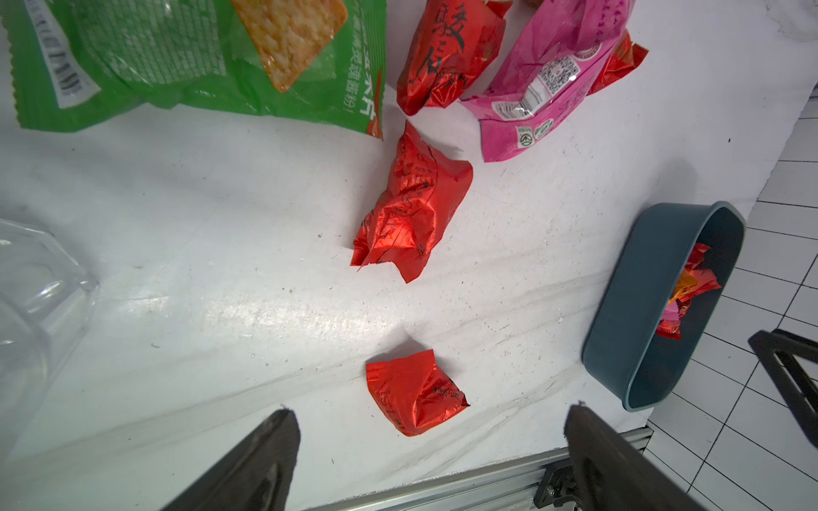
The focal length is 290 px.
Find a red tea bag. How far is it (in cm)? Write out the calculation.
Pixel: (419, 398)
Edges: (395, 359), (436, 424)
Span in pixels = √((436 - 395)² + (424 - 359)²) = 77 px
True span ≈ 5.7 cm
Distance = focal length × true span / span in pixels = 290 × 5.7 / 77 = 21.5 cm
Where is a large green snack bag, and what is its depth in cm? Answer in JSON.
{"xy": [100, 55], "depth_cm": 9.5}
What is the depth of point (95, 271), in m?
0.132
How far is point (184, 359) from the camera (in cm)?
16.0
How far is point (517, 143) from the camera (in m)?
0.194
